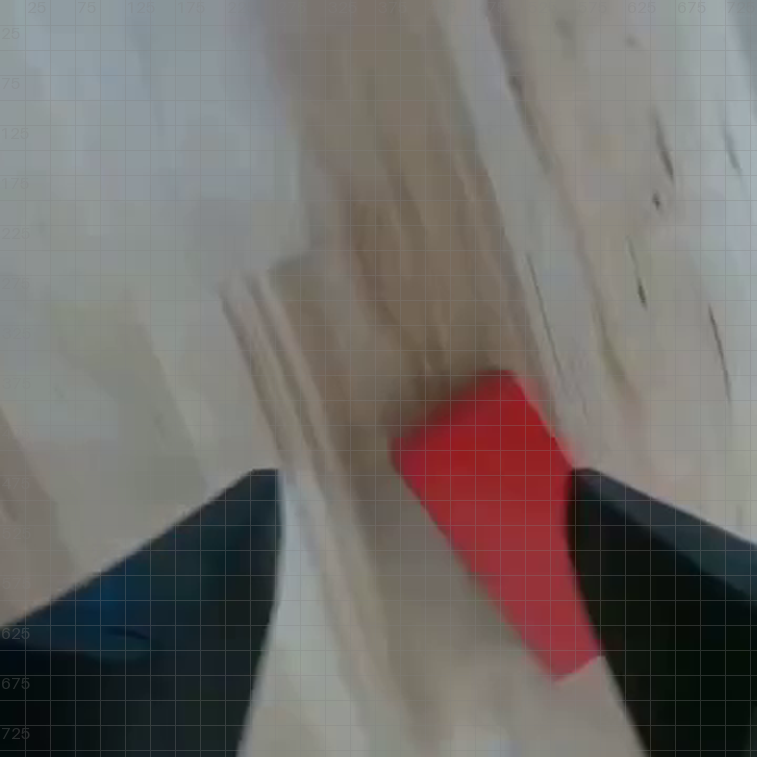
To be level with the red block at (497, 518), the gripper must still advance 3cm.
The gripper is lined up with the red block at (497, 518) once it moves 2cm to the right and 2cm down.
